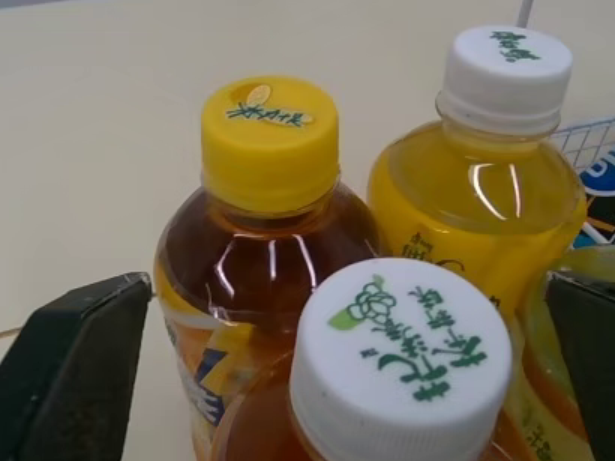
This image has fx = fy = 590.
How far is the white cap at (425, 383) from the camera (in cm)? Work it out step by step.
True span ≈ 2.5 cm
Edge pixels: (298, 341), (498, 408)
Apparent span = √((498 − 298)² + (408 − 341)²) = 211 px
Distance = focal length × true span ÷ apparent span = 590 × 2.5 ÷ 211 = 7.0 cm
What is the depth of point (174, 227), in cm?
14.9
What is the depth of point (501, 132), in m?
0.141
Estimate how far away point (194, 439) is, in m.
0.191
